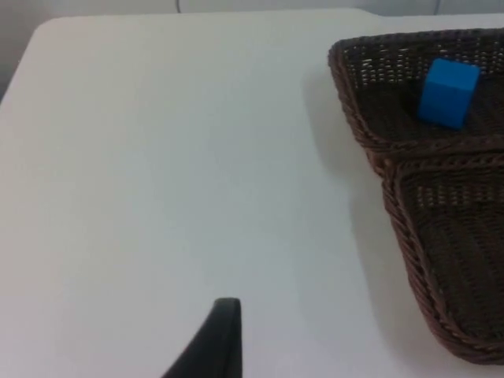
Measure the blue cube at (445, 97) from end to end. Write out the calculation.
Physical size ≈ 6.8 cm
Edge pixels: (439, 123), (456, 62)
Apparent size = √((456 − 439)² + (123 − 62)²) = 63 px
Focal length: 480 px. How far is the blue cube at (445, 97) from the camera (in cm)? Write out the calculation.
Distance from the camera = focal length × physical size ÷ apparent size = 480 × 6.8 ÷ 63 = 51.8 cm
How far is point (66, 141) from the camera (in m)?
0.567
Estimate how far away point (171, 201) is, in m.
0.506
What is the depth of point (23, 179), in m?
0.529
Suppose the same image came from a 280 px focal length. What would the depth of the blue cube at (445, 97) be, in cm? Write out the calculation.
Distance from the camera = focal length × physical size ÷ apparent size = 280 × 6.8 ÷ 63 = 30.2 cm
